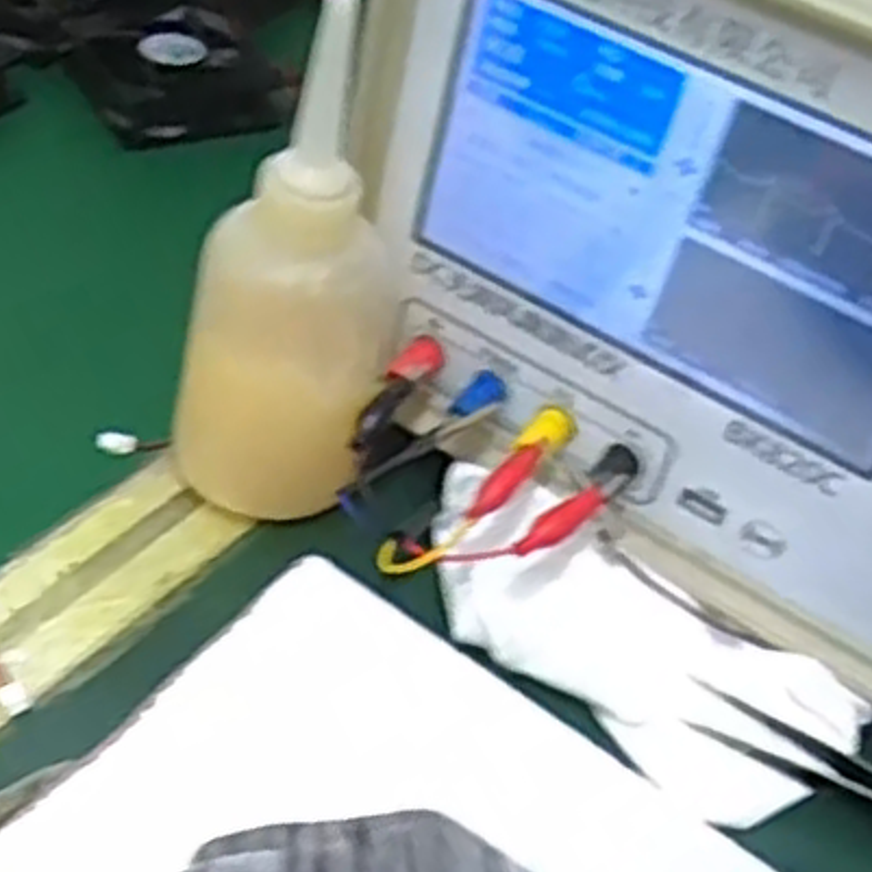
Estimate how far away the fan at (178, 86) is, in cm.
61.9
